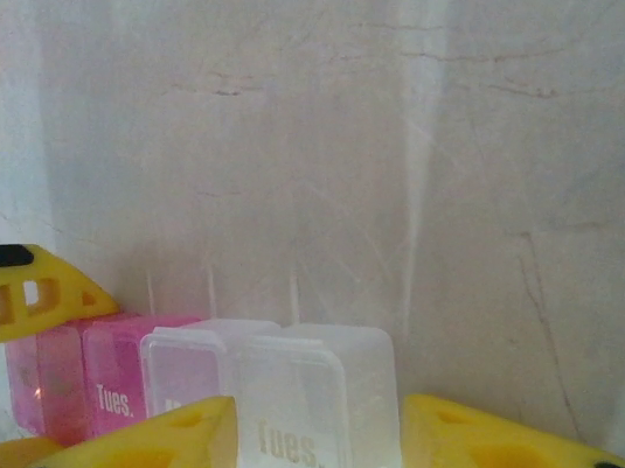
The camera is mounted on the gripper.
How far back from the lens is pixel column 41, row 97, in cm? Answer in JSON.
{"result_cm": 18.0}
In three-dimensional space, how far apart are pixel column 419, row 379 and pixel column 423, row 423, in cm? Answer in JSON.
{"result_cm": 1.8}
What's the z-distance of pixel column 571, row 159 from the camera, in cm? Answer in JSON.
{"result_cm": 7.5}
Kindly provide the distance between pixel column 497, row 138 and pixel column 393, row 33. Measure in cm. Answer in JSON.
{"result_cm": 3.0}
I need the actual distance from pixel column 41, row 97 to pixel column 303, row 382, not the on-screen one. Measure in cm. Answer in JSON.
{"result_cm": 16.2}
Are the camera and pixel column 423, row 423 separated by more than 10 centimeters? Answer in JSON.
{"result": false}
